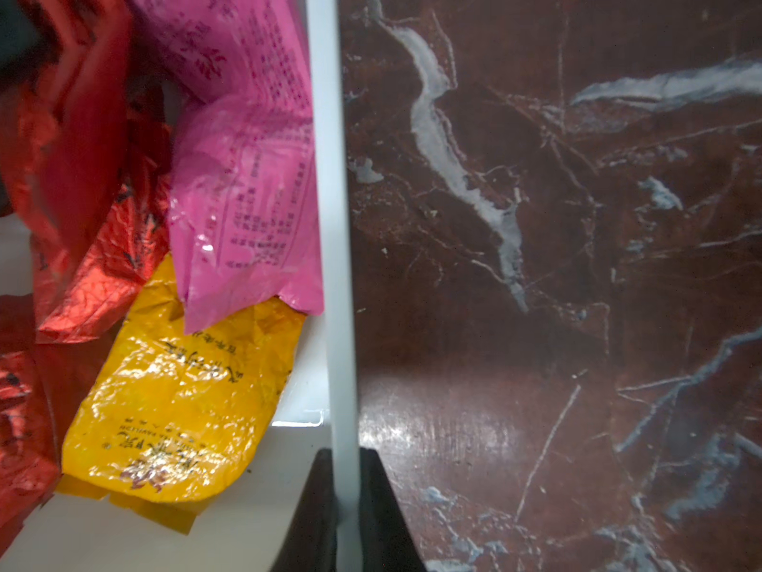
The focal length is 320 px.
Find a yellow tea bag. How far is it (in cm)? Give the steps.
Pixel: (169, 425)
Edge pixels: (105, 363), (260, 439)
Size in pixels = √((260 − 105)² + (439 − 363)²) = 173 px
True size ≈ 5.7 cm
Depth = focal length × true size / size in pixels = 320 × 5.7 / 173 = 10.5 cm
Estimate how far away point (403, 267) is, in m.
0.133
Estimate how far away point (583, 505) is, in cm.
13.1
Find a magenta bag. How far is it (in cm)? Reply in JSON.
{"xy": [243, 211], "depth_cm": 8.8}
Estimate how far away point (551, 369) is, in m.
0.128
